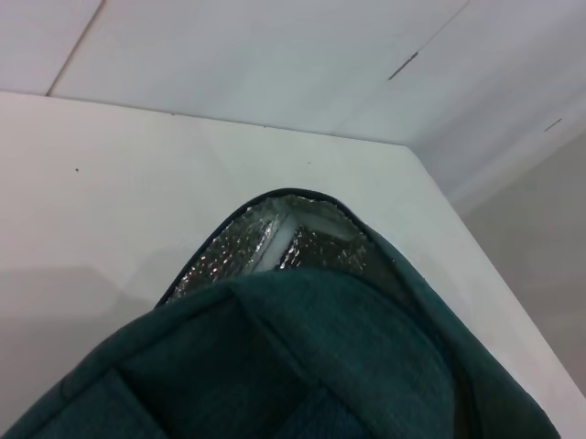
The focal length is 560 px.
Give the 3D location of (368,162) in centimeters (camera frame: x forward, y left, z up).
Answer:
(75.8, -11.0, 8.2)

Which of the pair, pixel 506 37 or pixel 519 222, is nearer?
pixel 506 37

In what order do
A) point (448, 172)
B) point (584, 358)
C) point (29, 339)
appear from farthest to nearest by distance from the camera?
point (584, 358) > point (448, 172) > point (29, 339)

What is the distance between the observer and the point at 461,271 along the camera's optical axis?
0.757 meters

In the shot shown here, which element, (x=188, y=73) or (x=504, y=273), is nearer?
(x=188, y=73)

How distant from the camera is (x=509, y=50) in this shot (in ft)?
2.519

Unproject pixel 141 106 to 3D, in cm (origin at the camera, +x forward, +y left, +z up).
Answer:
(48.0, 12.5, 9.9)

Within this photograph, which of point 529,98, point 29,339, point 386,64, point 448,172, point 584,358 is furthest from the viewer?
point 584,358

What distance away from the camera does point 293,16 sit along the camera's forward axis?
0.474m

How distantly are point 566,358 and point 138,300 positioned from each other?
1626 mm

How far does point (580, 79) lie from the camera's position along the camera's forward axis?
41.85 inches

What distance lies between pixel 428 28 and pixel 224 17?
0.267 metres

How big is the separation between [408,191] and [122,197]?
1.590 ft

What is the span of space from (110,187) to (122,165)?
27 millimetres

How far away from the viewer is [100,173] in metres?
0.411

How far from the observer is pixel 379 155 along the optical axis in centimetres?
79.9

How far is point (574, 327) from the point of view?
5.388ft

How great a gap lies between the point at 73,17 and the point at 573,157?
1555mm

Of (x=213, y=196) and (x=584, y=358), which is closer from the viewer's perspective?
(x=213, y=196)

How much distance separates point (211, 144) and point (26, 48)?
19.4 centimetres

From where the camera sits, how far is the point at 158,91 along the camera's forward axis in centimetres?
47.4

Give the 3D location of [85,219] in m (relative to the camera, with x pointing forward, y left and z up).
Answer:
(0.378, 0.136, 0.002)

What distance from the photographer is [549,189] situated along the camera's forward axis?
1.637m
